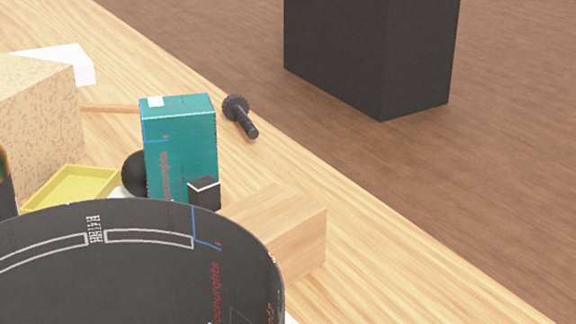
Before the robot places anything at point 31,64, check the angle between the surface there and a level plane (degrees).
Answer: 0 degrees
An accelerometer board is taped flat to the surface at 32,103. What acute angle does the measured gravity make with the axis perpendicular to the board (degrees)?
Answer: 90 degrees
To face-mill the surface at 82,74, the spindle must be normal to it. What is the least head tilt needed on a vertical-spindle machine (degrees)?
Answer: 90 degrees
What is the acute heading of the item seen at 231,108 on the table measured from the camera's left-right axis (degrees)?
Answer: 71 degrees
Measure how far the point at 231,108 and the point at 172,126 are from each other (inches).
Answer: 8.8 inches
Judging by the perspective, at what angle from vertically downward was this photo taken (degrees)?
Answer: 62 degrees
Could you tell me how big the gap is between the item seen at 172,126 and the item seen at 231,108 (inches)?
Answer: 4.1 inches
